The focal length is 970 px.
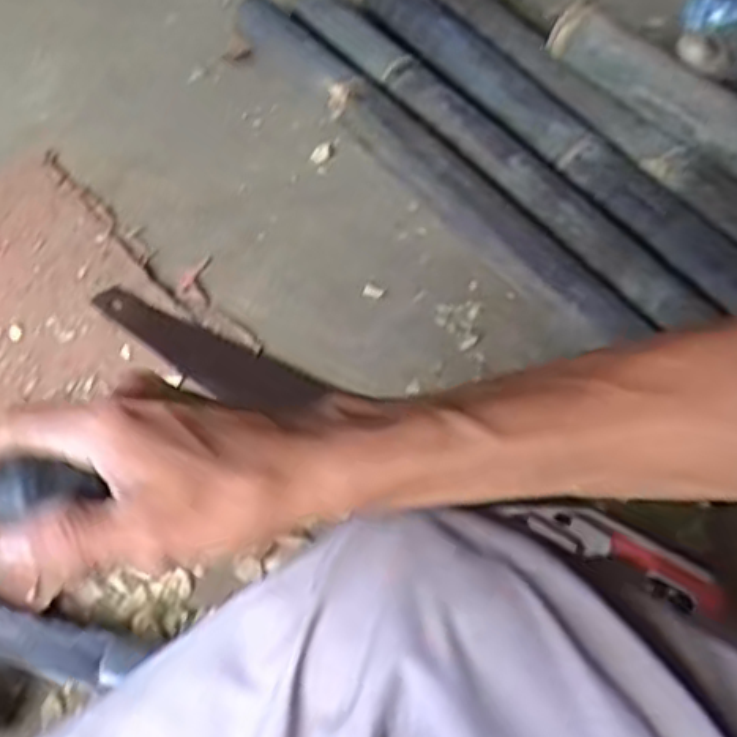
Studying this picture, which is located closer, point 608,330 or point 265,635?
point 265,635

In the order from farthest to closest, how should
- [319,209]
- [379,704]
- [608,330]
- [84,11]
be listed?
[84,11], [319,209], [608,330], [379,704]

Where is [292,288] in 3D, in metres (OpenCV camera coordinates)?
(-0.068, -0.071, 0.846)

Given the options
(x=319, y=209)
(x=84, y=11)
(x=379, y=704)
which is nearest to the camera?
(x=379, y=704)

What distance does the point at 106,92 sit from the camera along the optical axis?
104.4 cm

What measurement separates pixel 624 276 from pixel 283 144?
14.32 inches

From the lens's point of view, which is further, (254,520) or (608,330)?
(608,330)

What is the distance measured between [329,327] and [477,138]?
240mm

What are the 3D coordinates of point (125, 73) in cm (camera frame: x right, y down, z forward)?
(-28.0, -34.1, 106.7)

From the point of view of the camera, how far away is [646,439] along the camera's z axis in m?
0.357

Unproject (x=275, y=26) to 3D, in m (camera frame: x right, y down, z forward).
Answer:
(-0.103, -0.380, 1.039)

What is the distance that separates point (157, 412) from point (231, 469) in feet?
0.111

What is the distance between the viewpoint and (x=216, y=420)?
13.55 inches

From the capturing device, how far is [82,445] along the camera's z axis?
13.17 inches

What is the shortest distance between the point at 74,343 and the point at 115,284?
7.2cm

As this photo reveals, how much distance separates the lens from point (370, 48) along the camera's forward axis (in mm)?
1007

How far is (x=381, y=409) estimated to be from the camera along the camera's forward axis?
0.359 metres

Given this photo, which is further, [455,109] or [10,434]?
[455,109]

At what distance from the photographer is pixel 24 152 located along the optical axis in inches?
37.77

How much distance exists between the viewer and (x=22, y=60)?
3.516ft

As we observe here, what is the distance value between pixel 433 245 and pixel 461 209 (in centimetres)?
4.4

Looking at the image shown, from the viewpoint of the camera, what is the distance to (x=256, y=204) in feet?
2.980

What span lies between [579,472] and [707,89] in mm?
631
